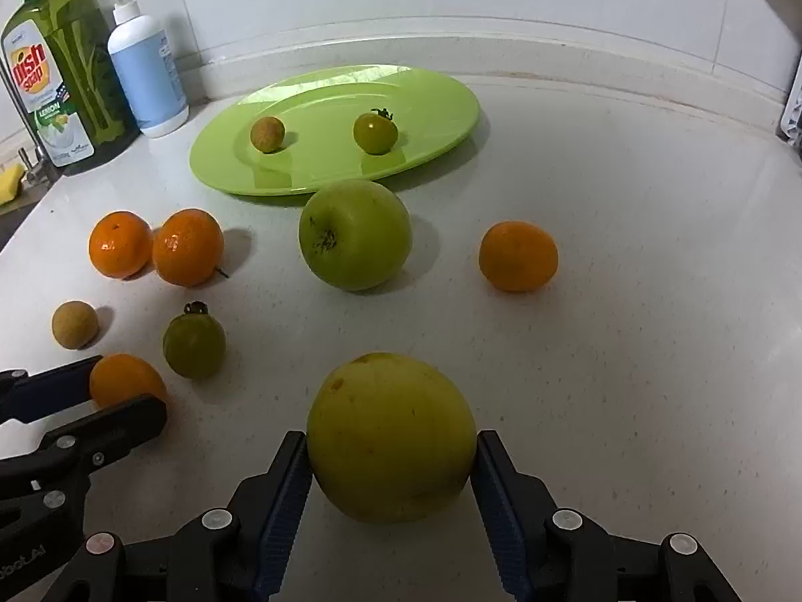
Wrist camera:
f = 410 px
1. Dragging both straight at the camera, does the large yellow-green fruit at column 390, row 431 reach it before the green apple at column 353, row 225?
Yes
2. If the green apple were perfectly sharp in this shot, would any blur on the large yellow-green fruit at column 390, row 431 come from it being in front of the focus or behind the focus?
In front of the focus
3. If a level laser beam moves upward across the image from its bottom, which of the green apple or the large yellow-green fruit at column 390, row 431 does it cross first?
The large yellow-green fruit
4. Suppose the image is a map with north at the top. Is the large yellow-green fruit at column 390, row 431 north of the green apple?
No
